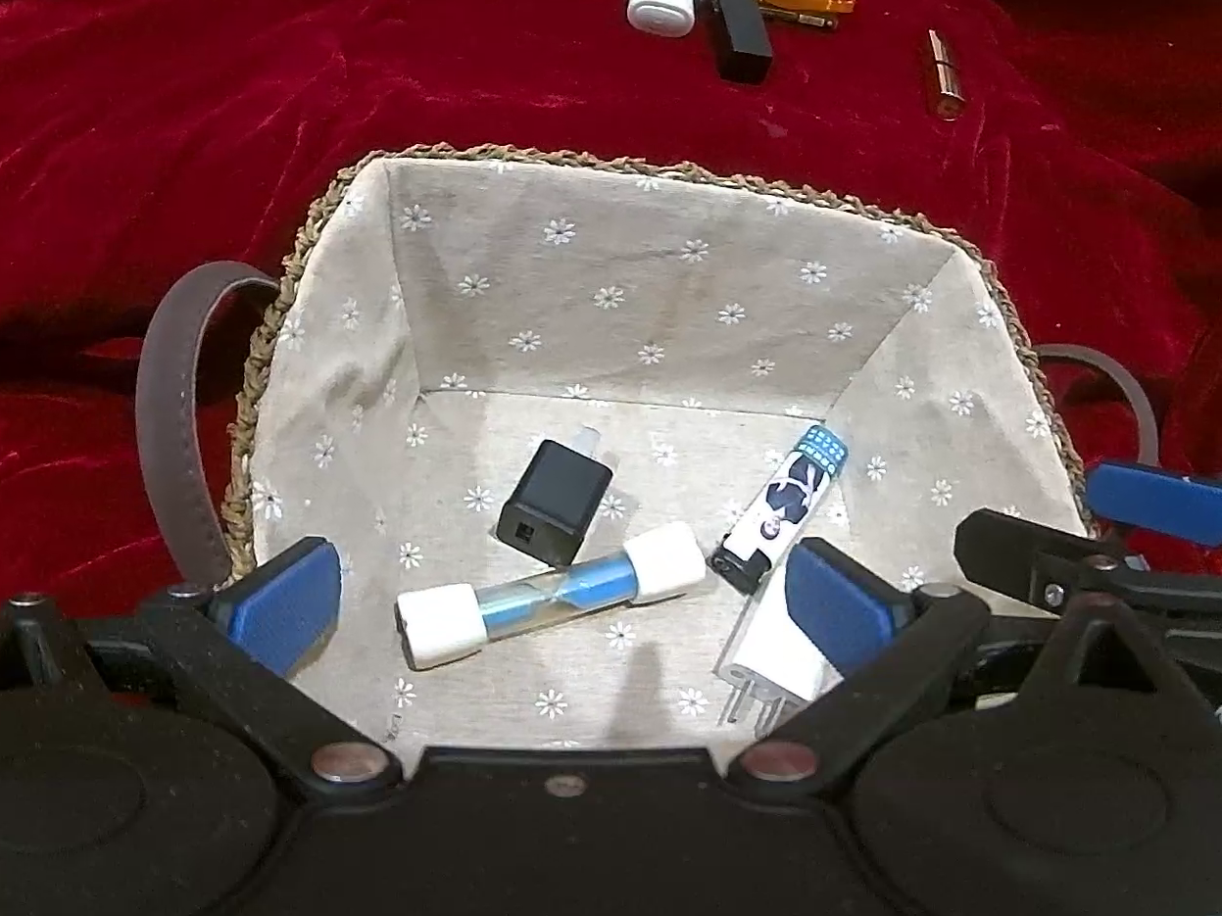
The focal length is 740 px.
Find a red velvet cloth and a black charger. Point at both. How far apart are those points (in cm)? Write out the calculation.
Red velvet cloth: at (1143, 160), depth ≈ 31.0 cm
Black charger: at (550, 513), depth ≈ 21.7 cm
Offset in the image plane ≈ 37.0 cm
Depth offset = 31.0 - 21.7 = 9.3 cm
Total distance = √(offset in the image plane² + depth offset²) = √(37.0² + 9.3²) = 38.2 cm
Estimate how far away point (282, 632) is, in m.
0.108
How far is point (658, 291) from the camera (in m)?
0.246
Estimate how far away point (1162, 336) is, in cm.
28.8
